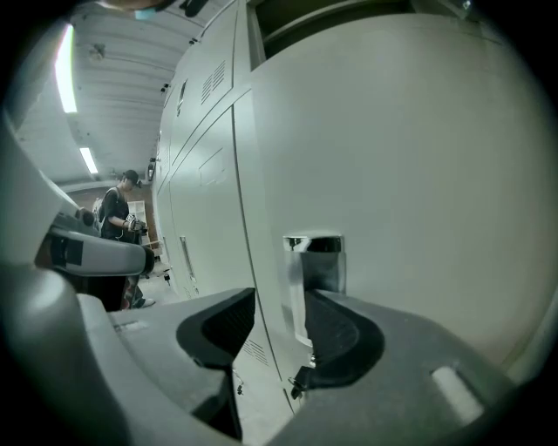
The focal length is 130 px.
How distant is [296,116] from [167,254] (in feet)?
1.963

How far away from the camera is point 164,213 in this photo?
0.353m

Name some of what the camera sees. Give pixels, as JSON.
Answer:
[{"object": "chrome handle", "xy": [313, 266]}]

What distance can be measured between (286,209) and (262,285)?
3.16 inches

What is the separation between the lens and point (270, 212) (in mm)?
105

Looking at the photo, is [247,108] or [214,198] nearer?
[247,108]

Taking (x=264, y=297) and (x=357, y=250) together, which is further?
(x=264, y=297)

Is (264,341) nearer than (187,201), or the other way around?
(264,341)

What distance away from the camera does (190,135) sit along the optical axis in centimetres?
18.1

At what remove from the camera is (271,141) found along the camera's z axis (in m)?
0.094

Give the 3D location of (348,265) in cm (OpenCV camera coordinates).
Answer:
(4.4, 2.7, 7.6)

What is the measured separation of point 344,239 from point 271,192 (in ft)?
0.207

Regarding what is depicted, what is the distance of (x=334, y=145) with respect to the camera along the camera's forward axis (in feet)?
0.231

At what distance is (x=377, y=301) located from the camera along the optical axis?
75mm

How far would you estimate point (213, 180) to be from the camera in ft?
0.483

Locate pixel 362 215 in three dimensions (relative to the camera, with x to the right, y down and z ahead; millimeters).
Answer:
(47, -4, 68)

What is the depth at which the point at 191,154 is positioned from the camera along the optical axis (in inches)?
7.14
